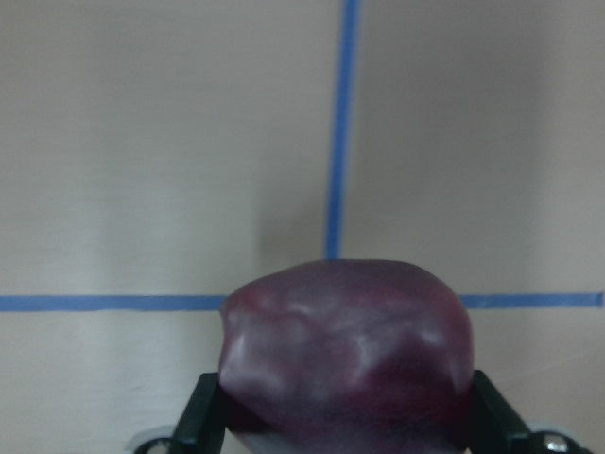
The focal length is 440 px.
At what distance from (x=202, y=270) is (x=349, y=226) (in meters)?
0.10

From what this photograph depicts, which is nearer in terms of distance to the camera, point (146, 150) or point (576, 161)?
point (146, 150)

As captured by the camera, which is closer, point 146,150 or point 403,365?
point 403,365

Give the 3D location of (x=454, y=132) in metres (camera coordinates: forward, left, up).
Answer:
(0.282, -0.096, 0.062)

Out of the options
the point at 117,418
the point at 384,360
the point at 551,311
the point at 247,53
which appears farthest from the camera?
the point at 551,311

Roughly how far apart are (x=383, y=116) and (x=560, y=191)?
0.13 m

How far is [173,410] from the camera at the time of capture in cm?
28.7

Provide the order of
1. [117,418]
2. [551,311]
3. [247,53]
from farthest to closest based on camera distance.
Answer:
1. [551,311]
2. [117,418]
3. [247,53]

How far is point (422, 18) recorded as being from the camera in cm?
27.0

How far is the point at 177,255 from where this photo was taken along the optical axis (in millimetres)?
274

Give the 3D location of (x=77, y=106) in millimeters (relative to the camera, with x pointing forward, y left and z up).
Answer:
(256, 133, 72)

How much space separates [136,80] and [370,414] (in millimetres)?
224

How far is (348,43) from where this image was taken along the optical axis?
0.27 metres

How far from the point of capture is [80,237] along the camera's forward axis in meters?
0.27

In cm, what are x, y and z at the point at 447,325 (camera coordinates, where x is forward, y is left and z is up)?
(13.6, -4.4, -3.0)

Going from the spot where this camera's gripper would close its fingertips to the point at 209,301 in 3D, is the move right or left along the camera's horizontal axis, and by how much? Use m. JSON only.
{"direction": "left", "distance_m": 0.073}

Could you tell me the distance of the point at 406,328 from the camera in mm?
133

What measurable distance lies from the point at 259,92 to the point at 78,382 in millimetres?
215

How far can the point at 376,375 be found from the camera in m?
0.13

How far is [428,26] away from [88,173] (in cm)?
22.6

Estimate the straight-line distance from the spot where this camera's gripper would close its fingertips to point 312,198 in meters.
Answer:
0.14

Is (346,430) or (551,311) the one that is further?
(551,311)

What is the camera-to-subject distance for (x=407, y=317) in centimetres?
13.4

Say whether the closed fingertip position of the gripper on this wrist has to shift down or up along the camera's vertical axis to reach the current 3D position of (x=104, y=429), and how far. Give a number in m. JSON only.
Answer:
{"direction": "down", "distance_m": 0.073}

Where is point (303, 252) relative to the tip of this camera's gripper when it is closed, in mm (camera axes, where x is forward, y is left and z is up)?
(122, 13, 42)

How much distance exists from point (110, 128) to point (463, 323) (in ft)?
0.73

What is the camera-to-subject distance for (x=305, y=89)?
269 mm
